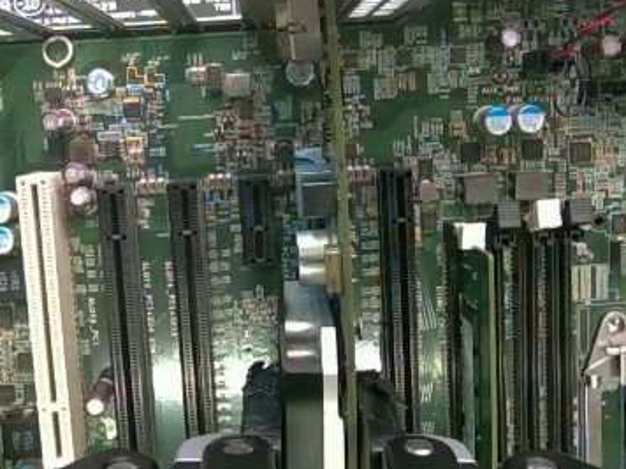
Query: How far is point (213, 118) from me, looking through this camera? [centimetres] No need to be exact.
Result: Around 20 centimeters
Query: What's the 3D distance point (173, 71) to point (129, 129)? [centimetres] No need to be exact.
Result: Around 2 centimeters
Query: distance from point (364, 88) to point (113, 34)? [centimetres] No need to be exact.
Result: Around 7 centimeters
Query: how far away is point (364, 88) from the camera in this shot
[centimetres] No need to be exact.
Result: Around 20 centimeters
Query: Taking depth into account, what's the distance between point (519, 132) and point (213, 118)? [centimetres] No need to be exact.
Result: Around 9 centimeters
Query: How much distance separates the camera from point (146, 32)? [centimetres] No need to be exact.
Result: Around 19 centimeters
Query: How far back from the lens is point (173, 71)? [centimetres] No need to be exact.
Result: Around 20 centimeters
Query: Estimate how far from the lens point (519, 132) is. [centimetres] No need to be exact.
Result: Around 21 centimeters
